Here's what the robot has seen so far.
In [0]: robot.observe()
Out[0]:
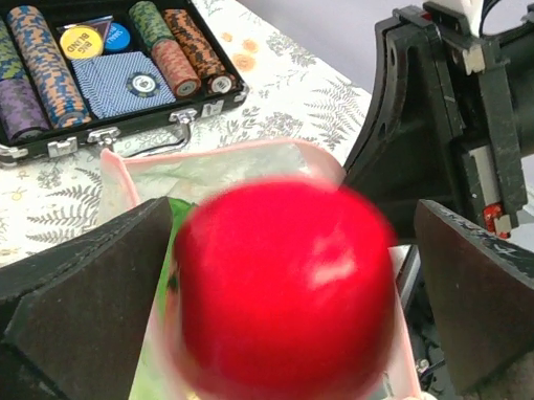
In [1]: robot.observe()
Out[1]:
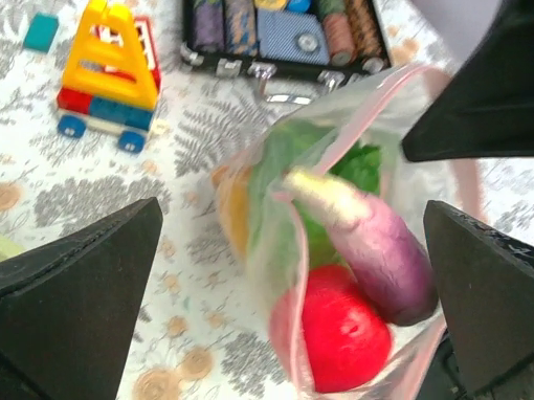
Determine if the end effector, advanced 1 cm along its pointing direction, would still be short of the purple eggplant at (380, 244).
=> Yes
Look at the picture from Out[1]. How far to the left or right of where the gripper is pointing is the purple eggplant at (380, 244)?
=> Should be 4.1 cm right.
